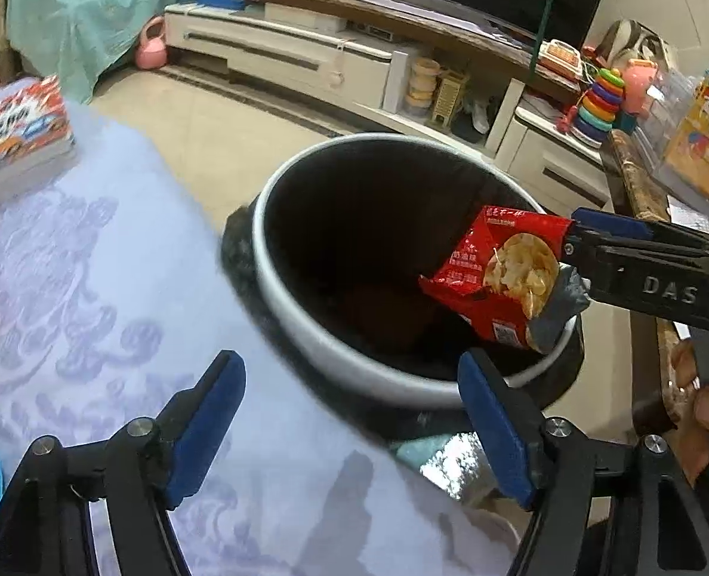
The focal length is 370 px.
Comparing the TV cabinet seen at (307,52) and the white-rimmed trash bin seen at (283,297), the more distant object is the TV cabinet.
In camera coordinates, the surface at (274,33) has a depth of forty-one inches.
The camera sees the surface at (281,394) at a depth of six inches.
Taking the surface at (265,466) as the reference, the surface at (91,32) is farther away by thirty-two inches.
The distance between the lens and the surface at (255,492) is five inches.
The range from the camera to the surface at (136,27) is forty-five inches.
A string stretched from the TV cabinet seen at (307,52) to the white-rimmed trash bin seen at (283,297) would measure forty-seven inches.
